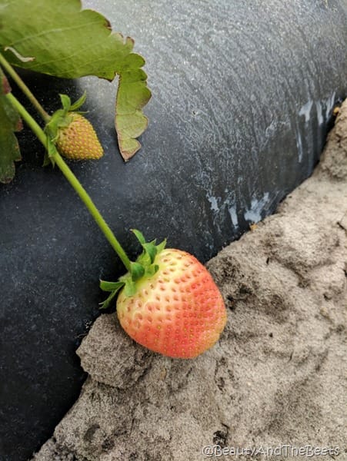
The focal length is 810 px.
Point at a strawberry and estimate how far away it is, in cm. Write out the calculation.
Location: (171, 305)
Edges: (134, 263), (214, 343)
Size in the image = √((214 − 134)² + (343 − 263)²) = 113 px
Real size ≈ 3.9 cm
Distance from the camera = focal length × real size ÷ size in the image = 810 × 3.9 ÷ 113 = 28.0 cm
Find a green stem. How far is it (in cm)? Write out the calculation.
Location: (72, 180)
Edges: (9, 93), (129, 270)
Size in the image = √((129 − 9)² + (270 − 93)²) = 214 px
Real size ≈ 7.0 cm
Distance from the camera = focal length × real size ÷ size in the image = 810 × 7.0 ÷ 214 = 26.5 cm
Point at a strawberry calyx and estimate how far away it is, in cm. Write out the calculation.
Location: (135, 270)
Edges: (102, 308), (165, 239)
Size in the image = √((165 − 102)² + (308 − 239)²) = 93 px
Real size ≈ 3.3 cm
Distance from the camera = focal length × real size ÷ size in the image = 810 × 3.3 ÷ 93 = 28.7 cm
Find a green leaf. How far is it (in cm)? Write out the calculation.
Location: (131, 111)
Edges: (127, 160), (134, 68)
Size in the image = √((134 − 127)² + (160 − 68)²) = 92 px
Real size ≈ 3.4 cm
Distance from the camera = focal length × real size ÷ size in the image = 810 × 3.4 ÷ 92 = 29.9 cm
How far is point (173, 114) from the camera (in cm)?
31.2
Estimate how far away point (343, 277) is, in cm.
32.7
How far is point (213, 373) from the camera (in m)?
0.306
